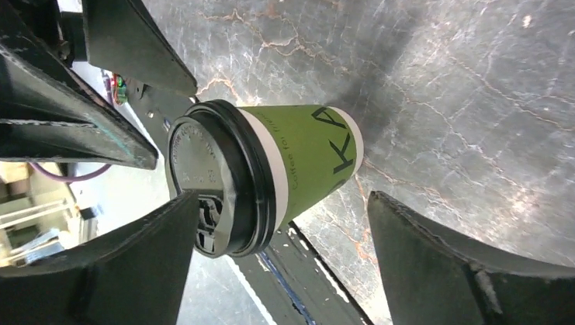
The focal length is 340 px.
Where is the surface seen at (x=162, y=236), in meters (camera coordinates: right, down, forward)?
(-0.038, 0.023, 0.102)

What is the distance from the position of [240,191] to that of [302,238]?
6.80 inches

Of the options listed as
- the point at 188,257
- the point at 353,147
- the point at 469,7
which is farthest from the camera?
the point at 353,147

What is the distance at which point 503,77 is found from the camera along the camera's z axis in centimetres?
17.7

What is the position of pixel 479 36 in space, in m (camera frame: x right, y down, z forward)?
(0.104, -0.068, 0.180)

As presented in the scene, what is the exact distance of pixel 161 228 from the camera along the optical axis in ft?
0.333

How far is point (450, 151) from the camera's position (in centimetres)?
20.5

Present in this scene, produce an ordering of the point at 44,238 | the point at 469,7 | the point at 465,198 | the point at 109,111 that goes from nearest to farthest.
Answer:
1. the point at 109,111
2. the point at 469,7
3. the point at 465,198
4. the point at 44,238

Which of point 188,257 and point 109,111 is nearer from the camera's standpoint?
point 188,257

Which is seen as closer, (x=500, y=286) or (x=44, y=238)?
(x=500, y=286)

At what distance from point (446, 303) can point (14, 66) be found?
0.180 metres

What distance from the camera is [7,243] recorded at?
3495mm

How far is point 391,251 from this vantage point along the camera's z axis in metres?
0.115

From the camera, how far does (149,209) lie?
0.535 metres

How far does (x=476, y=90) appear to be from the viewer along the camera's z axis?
0.188m

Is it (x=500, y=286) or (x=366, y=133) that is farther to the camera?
(x=366, y=133)

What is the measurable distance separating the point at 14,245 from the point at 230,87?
4510 mm

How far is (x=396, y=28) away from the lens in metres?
0.210

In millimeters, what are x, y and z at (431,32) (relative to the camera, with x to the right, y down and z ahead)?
(85, -76, 196)

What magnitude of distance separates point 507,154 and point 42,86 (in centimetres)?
23.4

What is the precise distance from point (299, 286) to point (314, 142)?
19.3 centimetres

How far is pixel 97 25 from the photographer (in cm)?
20.9

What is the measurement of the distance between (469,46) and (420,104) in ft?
0.137
